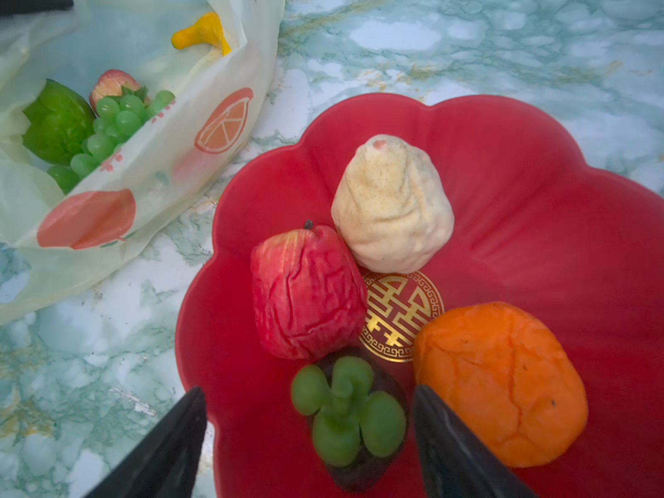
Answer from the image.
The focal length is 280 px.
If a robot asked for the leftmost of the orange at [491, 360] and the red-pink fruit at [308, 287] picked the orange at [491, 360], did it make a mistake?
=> Yes
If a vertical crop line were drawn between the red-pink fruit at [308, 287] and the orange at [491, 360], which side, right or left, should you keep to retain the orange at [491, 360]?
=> Right
